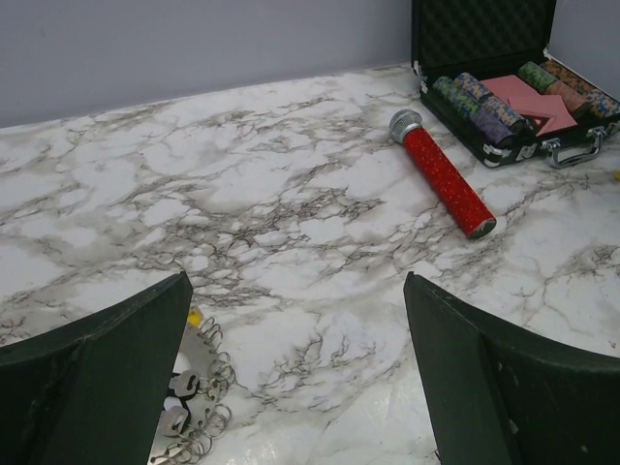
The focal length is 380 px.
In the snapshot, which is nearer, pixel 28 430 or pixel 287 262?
pixel 28 430

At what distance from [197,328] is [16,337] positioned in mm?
181

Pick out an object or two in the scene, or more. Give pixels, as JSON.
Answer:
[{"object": "keyring", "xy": [194, 421]}]

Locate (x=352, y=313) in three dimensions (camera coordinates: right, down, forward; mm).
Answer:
(43, 83, 415)

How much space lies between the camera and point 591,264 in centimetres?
47.1

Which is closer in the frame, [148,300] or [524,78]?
[148,300]

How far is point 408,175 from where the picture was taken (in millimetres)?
555

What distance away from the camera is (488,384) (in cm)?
8.0

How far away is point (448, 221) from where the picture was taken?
503mm

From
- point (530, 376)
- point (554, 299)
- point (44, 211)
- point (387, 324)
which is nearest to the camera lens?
point (530, 376)

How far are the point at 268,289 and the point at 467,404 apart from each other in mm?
349

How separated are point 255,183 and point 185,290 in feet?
1.304

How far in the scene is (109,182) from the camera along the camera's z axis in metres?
0.519

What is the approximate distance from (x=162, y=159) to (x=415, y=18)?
0.467 metres

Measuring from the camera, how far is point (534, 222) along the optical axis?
511 millimetres

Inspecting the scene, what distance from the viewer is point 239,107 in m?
0.640

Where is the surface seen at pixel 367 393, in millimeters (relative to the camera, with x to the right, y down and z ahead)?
(53, 151, 364)

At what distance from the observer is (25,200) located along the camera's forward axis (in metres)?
0.493
